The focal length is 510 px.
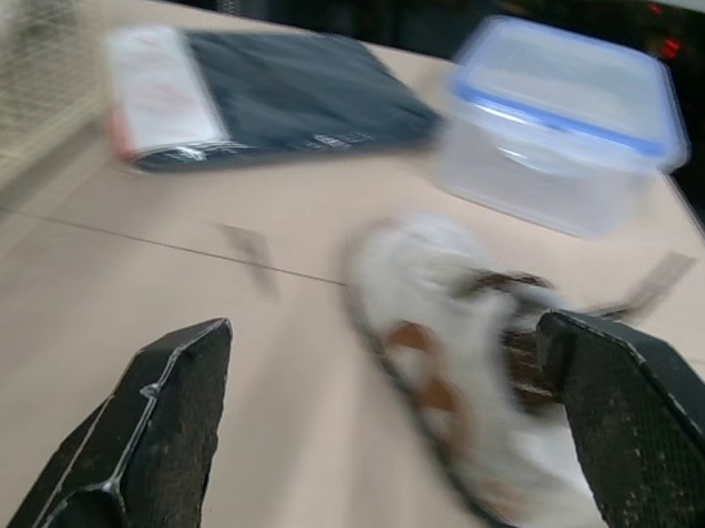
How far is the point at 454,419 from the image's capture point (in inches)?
6.56

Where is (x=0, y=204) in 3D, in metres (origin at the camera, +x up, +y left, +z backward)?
(0.032, 0.192, -0.268)

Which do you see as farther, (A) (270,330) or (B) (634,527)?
(A) (270,330)

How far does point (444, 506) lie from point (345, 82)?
328 millimetres

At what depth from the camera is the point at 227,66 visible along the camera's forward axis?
1.247ft

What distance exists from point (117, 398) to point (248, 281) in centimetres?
19.4

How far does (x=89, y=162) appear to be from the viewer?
0.31 meters

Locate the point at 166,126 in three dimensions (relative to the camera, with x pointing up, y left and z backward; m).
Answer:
(0.084, 0.115, -0.308)

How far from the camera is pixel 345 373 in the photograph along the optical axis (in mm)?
221

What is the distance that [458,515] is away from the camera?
0.581ft

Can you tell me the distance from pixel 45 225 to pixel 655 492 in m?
0.29

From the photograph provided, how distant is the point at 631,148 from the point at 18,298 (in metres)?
0.32

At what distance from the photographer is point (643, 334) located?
7.9 cm

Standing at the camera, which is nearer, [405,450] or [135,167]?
[405,450]

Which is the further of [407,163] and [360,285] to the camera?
[407,163]

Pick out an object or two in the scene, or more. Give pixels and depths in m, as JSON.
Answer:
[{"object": "white shoe", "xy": [450, 355], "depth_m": 0.174}]

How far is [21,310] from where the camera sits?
8.61 inches

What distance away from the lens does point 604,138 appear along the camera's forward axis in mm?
281
